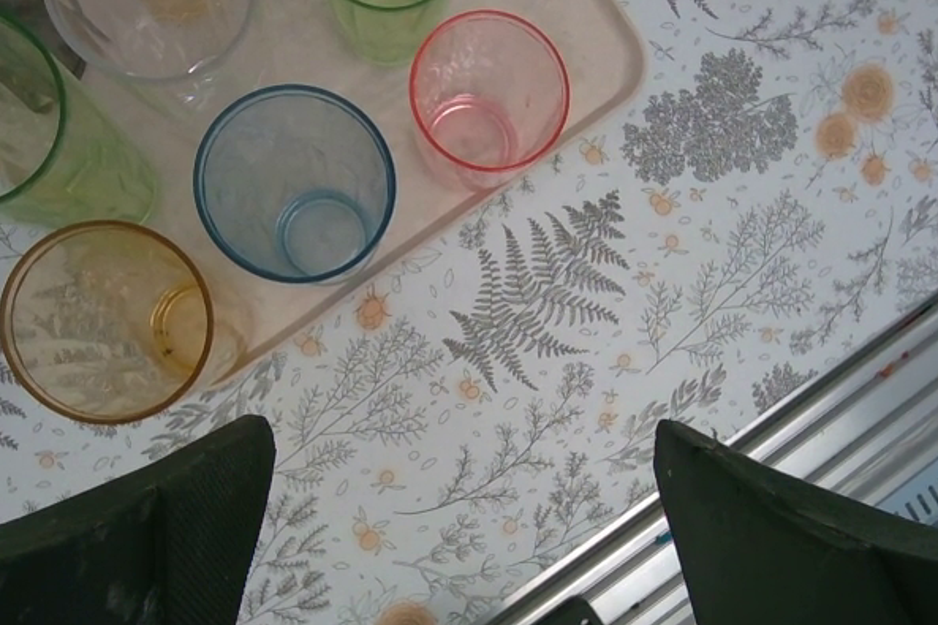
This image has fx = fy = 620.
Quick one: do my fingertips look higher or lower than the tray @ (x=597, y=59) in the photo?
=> The fingertips are lower in the photo.
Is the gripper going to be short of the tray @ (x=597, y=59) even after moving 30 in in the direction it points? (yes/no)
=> No
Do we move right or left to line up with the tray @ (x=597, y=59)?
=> Right!
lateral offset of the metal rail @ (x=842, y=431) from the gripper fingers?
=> Roughly 27.6 cm right for the metal rail @ (x=842, y=431).
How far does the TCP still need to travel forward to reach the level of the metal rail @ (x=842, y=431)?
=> 16.5 cm or so.
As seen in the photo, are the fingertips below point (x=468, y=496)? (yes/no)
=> No.
